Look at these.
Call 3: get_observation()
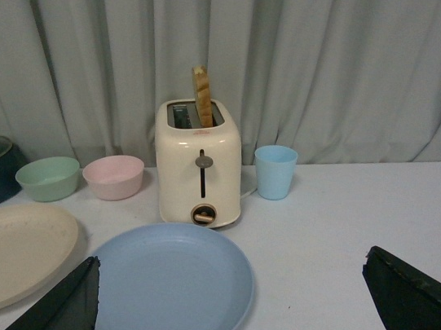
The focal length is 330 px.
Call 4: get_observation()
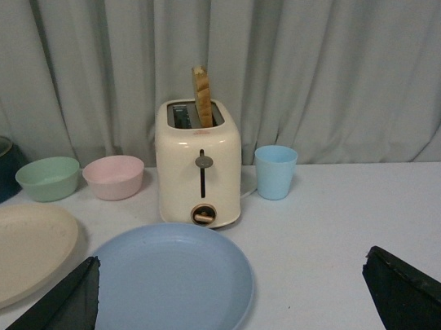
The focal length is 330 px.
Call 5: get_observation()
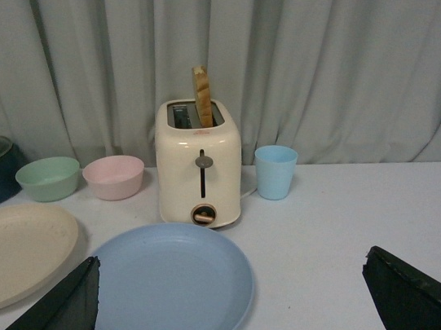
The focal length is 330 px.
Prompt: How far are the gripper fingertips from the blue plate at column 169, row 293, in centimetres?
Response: 33.9 centimeters away.

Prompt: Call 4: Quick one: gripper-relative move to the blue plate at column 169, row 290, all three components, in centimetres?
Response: The move is 3.9 centimeters to the left, 25.8 centimeters down and 22.0 centimeters forward.

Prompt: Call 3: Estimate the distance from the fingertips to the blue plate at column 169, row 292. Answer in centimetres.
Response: The gap is 34.0 centimeters.

